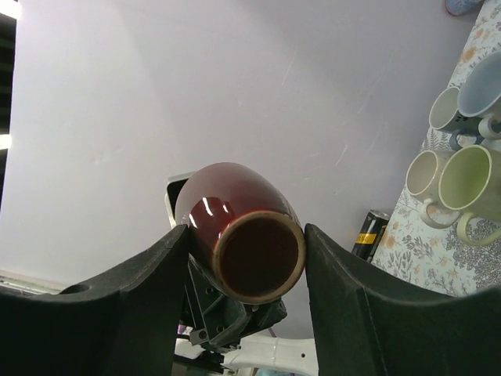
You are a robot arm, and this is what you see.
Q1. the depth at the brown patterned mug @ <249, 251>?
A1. 5.0 in or so.

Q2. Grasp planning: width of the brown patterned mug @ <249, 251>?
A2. 1.9 in

